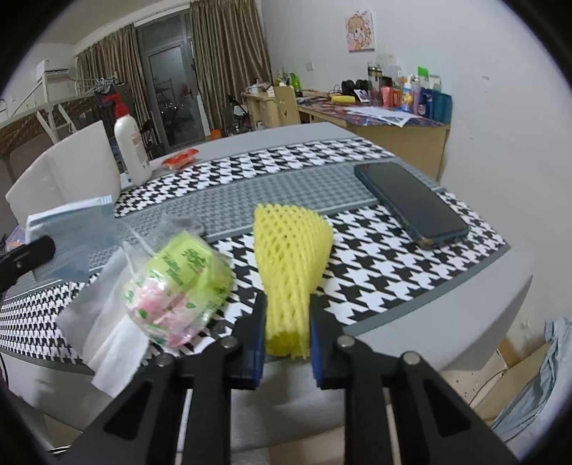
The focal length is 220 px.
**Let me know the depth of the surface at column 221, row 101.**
290 cm

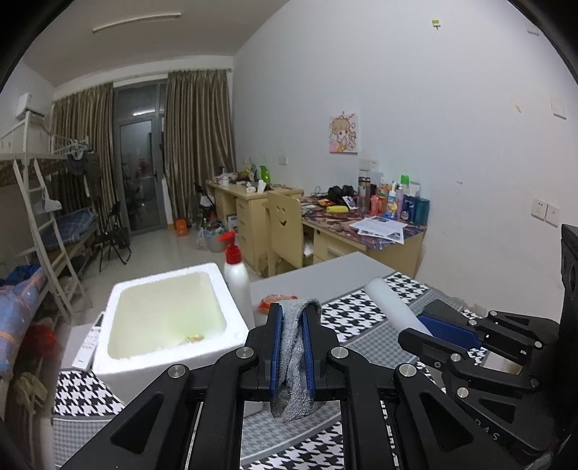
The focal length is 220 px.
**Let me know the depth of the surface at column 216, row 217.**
292 cm

